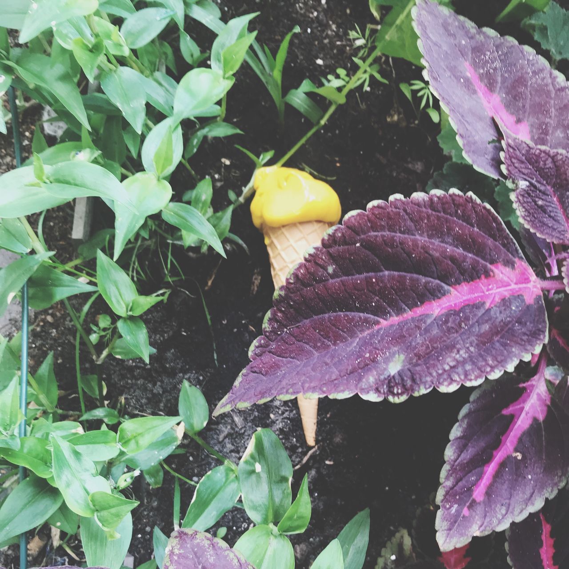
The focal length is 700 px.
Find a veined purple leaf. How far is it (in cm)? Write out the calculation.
Location: (400, 306)
Edges: (215, 410), (525, 263)
Apparent size = √((525 − 215)² + (410 − 263)²) = 343 px
True size ≈ 16.8 cm
Depth = focal length × true size ÷ apparent size = 700 × 16.8 ÷ 343 = 34.3 cm
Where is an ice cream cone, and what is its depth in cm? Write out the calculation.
Location: (292, 234)
Edges: (287, 168), (310, 444)
Apparent size = √((310 − 287)² + (444 − 168)²) = 277 px
True size ≈ 17.4 cm
Depth = focal length × true size ÷ apparent size = 700 × 17.4 ÷ 277 = 44.0 cm
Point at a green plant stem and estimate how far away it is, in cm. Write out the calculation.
Location: (336, 105)
Edges: (282, 165), (395, 22)
Apparent size = √((395 − 282)² + (165 − 22)²) = 182 px
True size ≈ 12.2 cm
Depth = focal length × true size ÷ apparent size = 700 × 12.2 ÷ 182 = 46.9 cm
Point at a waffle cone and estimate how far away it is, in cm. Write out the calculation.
Location: (282, 266)
Edges: (290, 225), (309, 445)
Apparent size = √((309 − 290)² + (445 − 225)²) = 221 px
True size ≈ 14.1 cm
Depth = focal length × true size ÷ apparent size = 700 × 14.1 ÷ 221 = 44.7 cm
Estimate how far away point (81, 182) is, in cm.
33.4
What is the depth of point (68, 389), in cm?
46.4
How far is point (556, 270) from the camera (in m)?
0.375
